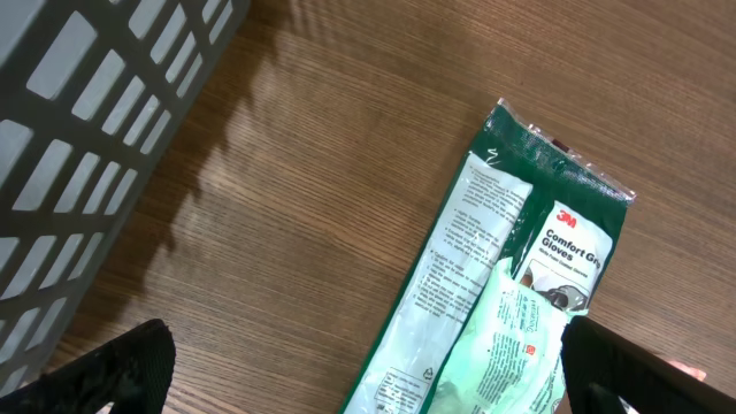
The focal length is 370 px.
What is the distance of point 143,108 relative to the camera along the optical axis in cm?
17.3

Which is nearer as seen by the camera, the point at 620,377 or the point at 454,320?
the point at 620,377

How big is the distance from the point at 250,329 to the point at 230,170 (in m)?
0.107

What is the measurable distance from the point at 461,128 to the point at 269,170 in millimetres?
145

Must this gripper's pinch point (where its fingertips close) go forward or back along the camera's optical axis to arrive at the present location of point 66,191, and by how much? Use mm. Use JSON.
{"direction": "forward", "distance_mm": 52}

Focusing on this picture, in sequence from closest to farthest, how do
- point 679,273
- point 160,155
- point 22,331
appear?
point 22,331, point 160,155, point 679,273

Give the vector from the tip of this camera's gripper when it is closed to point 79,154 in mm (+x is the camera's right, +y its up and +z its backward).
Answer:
(-112, 55, -49)

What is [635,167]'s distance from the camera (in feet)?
0.982

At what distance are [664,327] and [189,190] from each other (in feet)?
1.210

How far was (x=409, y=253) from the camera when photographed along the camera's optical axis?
266mm

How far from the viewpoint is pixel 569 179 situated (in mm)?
279

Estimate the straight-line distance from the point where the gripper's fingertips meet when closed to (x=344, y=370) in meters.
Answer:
0.175

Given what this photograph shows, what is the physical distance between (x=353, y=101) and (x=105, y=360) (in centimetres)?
23.1

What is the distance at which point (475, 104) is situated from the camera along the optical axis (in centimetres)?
28.5

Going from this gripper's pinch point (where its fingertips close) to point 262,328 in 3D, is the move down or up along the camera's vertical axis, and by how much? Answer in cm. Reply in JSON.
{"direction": "down", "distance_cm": 4.6}

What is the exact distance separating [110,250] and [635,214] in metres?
0.384

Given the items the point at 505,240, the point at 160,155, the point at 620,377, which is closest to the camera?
the point at 620,377

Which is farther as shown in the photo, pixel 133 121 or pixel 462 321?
pixel 462 321

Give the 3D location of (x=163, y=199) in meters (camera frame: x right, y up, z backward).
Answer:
(-0.137, 0.006, -0.247)

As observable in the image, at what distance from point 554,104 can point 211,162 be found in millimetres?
264

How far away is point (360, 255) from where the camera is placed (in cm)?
26.1

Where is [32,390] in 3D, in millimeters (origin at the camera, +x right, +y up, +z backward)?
(-56, -30, -61)

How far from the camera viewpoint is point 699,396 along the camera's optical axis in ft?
0.199

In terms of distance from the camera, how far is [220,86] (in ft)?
0.851

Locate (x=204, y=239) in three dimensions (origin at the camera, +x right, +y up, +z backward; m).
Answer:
(-0.110, -0.021, -0.248)

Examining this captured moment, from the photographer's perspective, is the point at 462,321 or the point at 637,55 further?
the point at 637,55

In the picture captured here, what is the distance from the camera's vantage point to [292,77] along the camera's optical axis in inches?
10.53
